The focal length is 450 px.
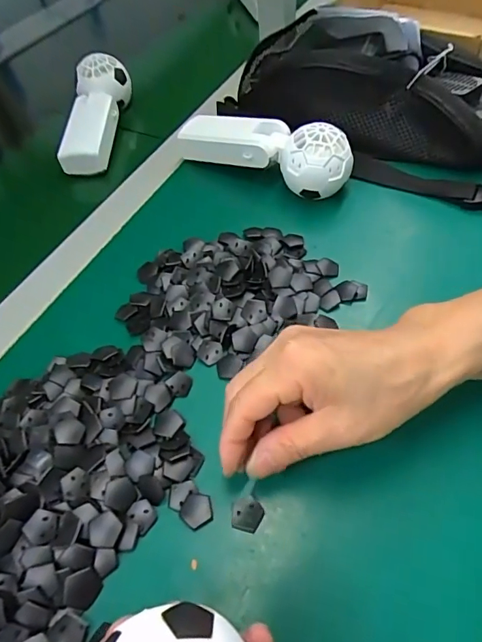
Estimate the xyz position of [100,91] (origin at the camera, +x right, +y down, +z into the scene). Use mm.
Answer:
(-160, -262, 508)

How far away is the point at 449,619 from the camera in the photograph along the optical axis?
8.97 inches

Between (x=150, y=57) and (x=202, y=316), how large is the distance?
729mm

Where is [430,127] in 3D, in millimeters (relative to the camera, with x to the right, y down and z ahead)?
(175, -179, 411)

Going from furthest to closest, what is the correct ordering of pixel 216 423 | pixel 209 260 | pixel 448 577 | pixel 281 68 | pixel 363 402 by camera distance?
pixel 281 68 → pixel 209 260 → pixel 216 423 → pixel 448 577 → pixel 363 402

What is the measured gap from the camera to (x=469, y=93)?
39.2 centimetres

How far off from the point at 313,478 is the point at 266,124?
12.25 inches

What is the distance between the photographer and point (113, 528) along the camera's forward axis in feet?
0.831

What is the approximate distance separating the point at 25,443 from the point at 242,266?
0.643ft

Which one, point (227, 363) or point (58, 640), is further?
point (227, 363)

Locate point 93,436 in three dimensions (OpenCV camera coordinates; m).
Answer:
(-0.094, 0.074, 0.284)

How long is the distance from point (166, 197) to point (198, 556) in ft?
1.031

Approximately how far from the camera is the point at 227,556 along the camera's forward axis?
247 millimetres

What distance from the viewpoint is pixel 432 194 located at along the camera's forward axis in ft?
1.326

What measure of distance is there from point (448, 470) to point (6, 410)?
283 mm

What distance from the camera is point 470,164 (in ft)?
1.350

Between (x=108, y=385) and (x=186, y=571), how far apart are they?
125 millimetres

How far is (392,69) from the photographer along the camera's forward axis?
1.331ft

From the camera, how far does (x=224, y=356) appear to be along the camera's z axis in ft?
1.050

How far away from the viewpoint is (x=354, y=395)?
21.6 centimetres

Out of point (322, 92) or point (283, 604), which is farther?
point (322, 92)

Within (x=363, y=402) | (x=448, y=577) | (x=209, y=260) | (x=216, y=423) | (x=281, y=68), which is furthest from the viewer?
(x=281, y=68)

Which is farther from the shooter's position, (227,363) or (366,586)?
(227,363)
